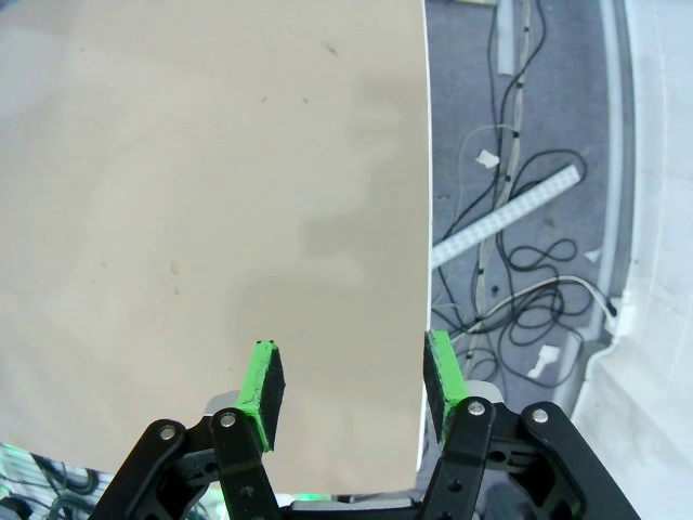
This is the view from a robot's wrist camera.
Query: Is the spot at 338,475 nearer to the point the photo was taken from than the spot at 603,431?
Result: Yes
Query: Is the spot at 315,410 nearer to the point the photo was taken from than the spot at 549,131?
Result: Yes
Query: Is the spot at 115,400 nearer to the point the photo was taken from than the spot at 533,229?
Result: Yes
Query: Along the viewing direction, how far away is the spot at 168,85? Give it in centimeters. Reply in plain English.
Result: Depth: 30.8 centimetres.
